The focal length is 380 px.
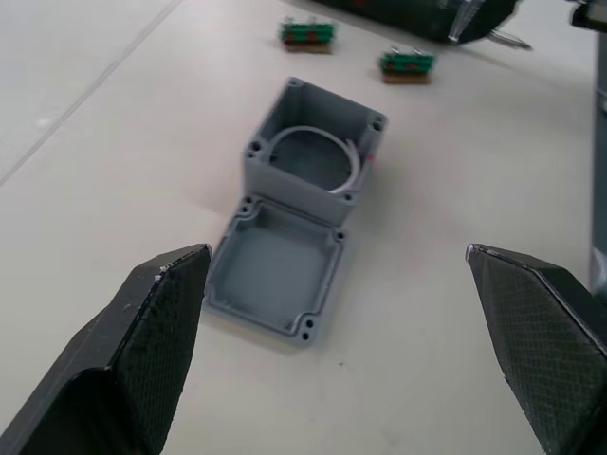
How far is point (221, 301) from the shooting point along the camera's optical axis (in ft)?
0.72

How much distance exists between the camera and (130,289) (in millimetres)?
69

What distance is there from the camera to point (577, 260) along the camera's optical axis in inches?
10.93

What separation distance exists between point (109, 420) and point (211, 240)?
0.19 metres

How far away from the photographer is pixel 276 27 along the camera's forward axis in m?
0.35

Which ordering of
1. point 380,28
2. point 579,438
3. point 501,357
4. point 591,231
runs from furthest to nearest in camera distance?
1. point 380,28
2. point 591,231
3. point 501,357
4. point 579,438

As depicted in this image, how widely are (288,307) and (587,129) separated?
0.34 meters

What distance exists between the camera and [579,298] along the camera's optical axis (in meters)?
0.07

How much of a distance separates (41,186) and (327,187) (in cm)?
19.3

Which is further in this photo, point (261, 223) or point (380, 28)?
point (380, 28)

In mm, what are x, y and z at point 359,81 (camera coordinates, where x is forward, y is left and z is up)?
(333, -51, 130)

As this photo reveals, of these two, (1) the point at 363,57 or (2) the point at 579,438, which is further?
(1) the point at 363,57

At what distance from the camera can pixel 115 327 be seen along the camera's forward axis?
61mm

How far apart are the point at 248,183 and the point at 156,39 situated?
0.19m

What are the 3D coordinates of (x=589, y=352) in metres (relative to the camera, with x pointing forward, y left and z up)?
(0.059, -0.046, -0.020)

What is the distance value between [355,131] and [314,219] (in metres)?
0.07

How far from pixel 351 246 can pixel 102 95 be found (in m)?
0.23

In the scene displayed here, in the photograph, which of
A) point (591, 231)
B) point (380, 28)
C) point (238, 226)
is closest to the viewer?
point (238, 226)

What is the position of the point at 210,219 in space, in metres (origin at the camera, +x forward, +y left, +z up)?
(0.249, 0.063, 0.005)

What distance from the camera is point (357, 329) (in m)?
0.23

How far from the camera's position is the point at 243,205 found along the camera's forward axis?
0.773ft

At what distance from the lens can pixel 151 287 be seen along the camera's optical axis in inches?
2.71

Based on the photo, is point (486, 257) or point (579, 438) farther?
point (486, 257)
